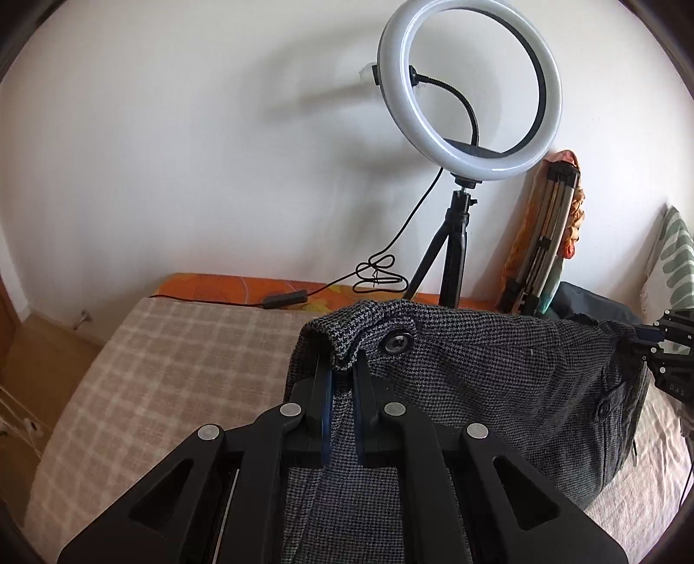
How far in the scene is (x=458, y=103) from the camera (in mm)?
283

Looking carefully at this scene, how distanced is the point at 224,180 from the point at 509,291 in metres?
0.521

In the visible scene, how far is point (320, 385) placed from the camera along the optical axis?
3.55 inches

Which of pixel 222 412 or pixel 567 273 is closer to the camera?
pixel 222 412

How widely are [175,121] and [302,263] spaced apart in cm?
33.7

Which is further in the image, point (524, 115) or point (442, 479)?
point (524, 115)

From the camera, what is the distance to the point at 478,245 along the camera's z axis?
0.415 meters

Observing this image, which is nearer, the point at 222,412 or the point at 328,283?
the point at 222,412

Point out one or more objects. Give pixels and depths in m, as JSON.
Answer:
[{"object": "dark button", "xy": [396, 342], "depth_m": 0.126}, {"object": "beige checked cover", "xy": [165, 373], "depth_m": 0.266}, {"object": "black tripod", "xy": [456, 224], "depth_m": 0.312}]

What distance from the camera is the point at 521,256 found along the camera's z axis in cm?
38.9

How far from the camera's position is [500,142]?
0.311m

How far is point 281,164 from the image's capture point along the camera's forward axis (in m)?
0.358

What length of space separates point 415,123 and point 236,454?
0.290 metres

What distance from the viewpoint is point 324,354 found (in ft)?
0.376

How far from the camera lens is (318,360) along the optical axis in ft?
0.368

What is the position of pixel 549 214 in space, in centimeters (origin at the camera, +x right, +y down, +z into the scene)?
(33.5, -11.8, 32.4)

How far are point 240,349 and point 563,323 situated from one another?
34.0 cm

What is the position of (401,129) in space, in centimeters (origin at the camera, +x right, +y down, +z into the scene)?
(6.1, -16.5, 23.9)
